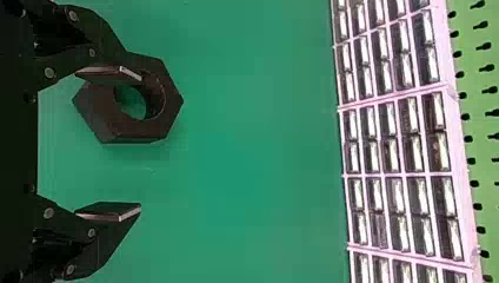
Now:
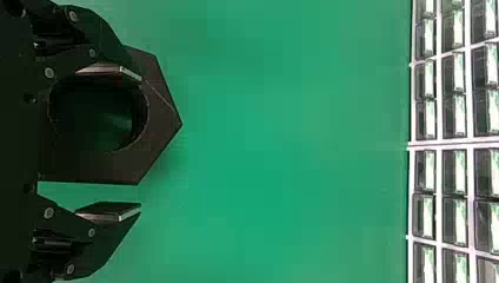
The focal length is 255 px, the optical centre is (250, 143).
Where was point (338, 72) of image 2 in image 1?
[278, 58]
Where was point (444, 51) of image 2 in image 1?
[354, 35]
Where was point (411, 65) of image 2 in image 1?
[334, 47]
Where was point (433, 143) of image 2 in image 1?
[354, 104]
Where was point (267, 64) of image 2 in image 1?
[227, 57]
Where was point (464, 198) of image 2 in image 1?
[375, 140]
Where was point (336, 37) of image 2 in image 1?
[273, 32]
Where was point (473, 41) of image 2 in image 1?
[371, 27]
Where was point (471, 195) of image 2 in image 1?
[379, 137]
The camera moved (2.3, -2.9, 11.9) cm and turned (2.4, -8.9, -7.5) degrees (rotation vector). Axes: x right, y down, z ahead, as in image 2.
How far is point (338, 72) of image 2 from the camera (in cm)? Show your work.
Match in image 1: (278, 58)
Lens distortion: small
Without the rotation = (278, 58) rotated by (-2.4, 8.9, 7.5) degrees = (329, 74)
Parallax in x = 329 - 338 = -9 px, too small to triangulate
Depth by eye ≈ 36.9 cm
